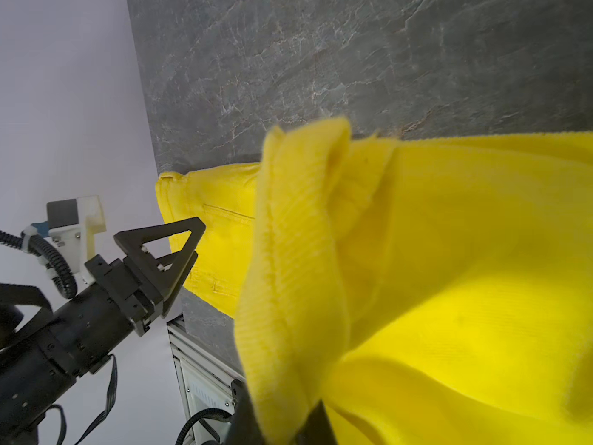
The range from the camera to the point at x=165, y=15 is 36 centimetres.
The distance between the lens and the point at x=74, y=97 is 41 centimetres.
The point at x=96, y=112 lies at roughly 43 centimetres from the camera.
